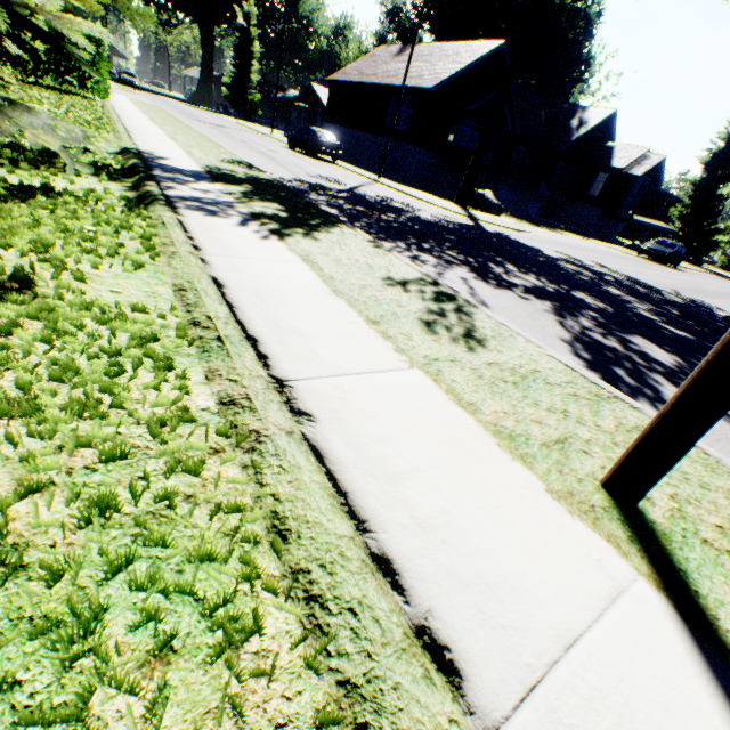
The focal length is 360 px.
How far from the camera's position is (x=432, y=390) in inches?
105

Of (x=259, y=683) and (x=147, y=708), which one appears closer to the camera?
(x=147, y=708)

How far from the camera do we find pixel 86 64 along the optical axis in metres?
1.95

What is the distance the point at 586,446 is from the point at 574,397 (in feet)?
2.45

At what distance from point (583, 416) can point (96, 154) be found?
894cm

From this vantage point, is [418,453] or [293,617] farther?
[418,453]

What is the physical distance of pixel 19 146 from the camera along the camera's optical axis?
5.65m

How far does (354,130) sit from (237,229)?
33935 millimetres

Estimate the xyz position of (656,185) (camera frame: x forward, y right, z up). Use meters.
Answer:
(35.22, 28.12, 17.33)

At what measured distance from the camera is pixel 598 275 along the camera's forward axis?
11.5 m

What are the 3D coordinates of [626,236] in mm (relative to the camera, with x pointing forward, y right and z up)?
(52812, 37876, 18567)

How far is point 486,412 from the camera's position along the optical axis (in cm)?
260

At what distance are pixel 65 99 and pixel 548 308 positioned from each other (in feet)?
60.0

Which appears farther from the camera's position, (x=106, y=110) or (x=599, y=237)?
(x=599, y=237)

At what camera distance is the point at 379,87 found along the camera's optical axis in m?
29.2

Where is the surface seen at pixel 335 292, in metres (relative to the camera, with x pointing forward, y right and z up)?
(3.84, -0.31, 0.76)

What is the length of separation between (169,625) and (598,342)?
5.80m

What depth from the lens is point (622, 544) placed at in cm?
186

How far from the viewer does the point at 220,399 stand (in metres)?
2.10

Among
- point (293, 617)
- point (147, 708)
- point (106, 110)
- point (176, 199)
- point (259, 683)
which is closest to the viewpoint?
point (147, 708)

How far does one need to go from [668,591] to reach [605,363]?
3452 mm

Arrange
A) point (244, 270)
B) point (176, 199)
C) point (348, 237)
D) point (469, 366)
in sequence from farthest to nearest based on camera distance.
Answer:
point (348, 237) > point (176, 199) > point (244, 270) > point (469, 366)

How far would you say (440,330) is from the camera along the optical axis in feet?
12.2
